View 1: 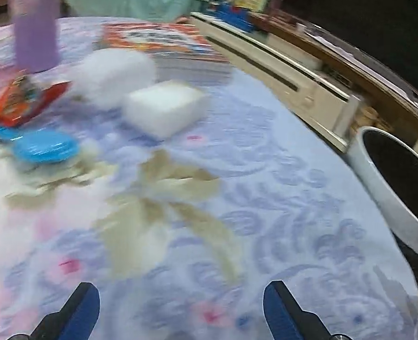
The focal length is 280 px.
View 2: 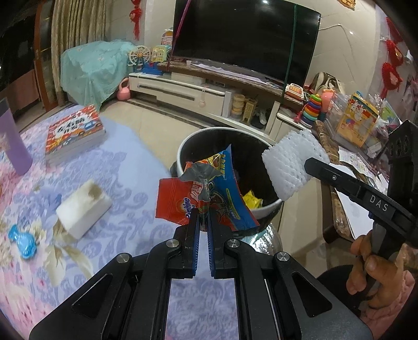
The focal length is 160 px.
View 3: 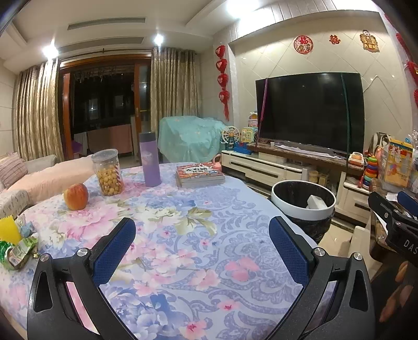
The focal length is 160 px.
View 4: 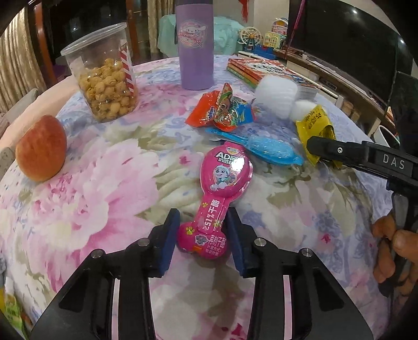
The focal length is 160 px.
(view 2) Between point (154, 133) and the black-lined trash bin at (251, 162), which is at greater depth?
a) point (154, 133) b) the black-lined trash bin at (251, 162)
a) point (154, 133)

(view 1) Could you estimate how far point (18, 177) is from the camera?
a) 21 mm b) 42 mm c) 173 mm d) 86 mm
c) 173 mm

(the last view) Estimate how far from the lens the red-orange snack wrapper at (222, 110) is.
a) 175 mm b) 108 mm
a) 175 mm

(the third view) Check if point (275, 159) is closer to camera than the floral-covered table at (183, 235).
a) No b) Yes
a) No

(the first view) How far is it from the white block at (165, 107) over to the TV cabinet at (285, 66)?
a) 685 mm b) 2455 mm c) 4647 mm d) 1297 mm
d) 1297 mm

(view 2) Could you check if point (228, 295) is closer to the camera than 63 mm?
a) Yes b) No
b) No

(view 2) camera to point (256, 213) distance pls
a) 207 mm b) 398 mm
a) 207 mm

